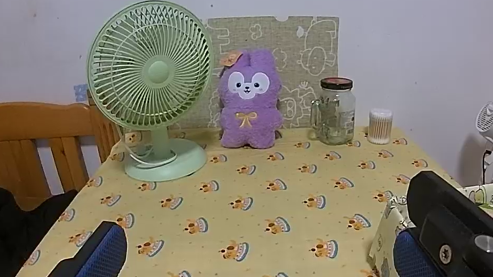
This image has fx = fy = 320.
If you're looking at the purple plush bunny in the image and want to look at the green desk fan next, which way do you shift your gaze, right or left?

left

If the green desk fan were nudged slightly to the left from the camera's view, would the green desk fan and the purple plush bunny end up closer together or further apart?

further apart

If the robot kept only the left half of the image, would the part of the wooden headboard at x=8, y=144 still be visible?

yes

